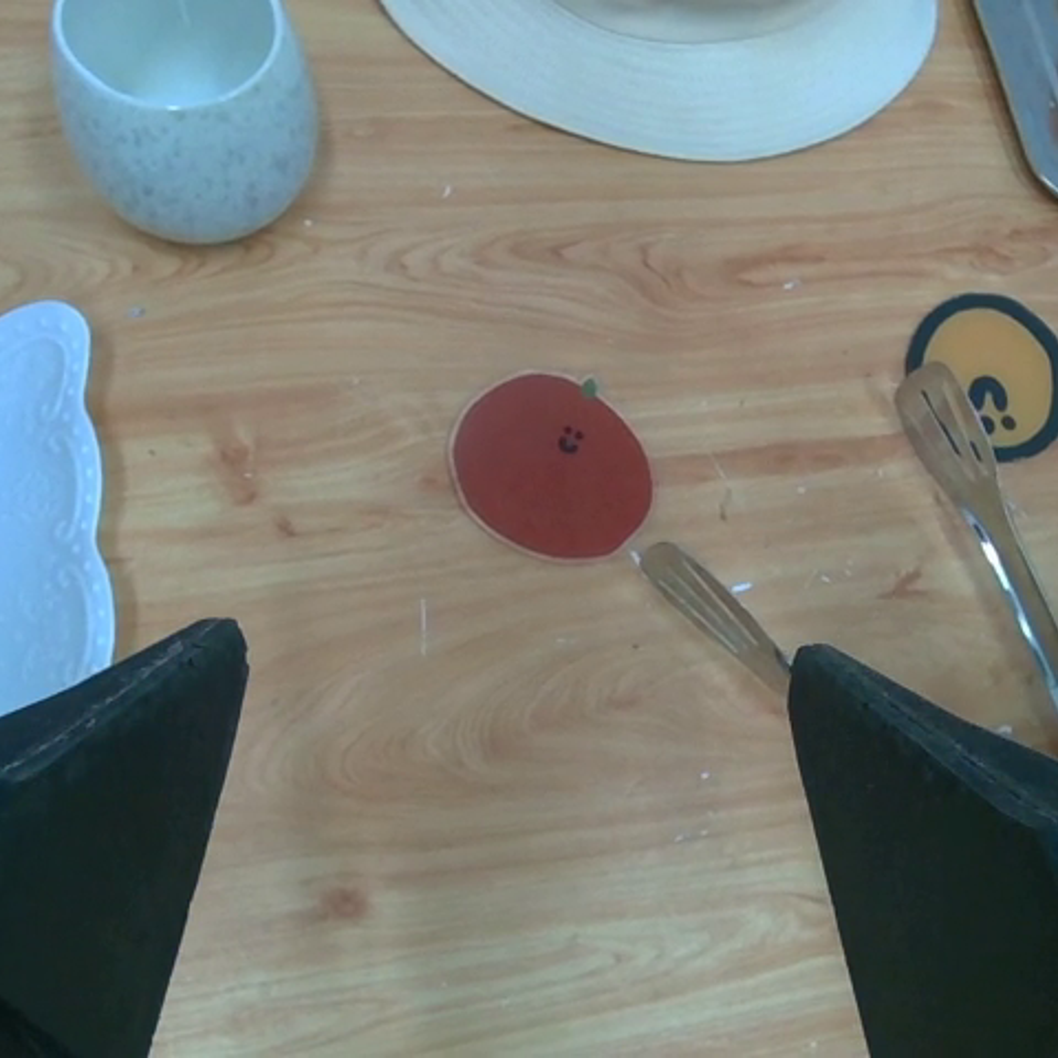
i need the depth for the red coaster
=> 0.396 m
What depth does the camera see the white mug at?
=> 0.320 m
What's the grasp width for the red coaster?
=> 0.076 m
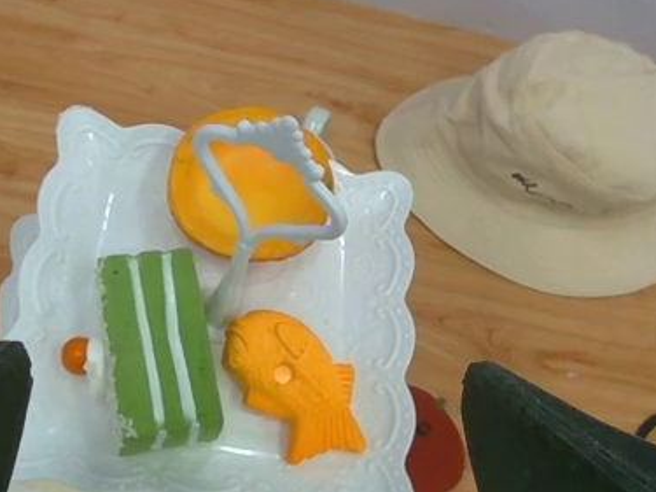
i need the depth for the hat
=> 0.559 m
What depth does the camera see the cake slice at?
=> 0.245 m
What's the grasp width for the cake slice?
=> 0.034 m
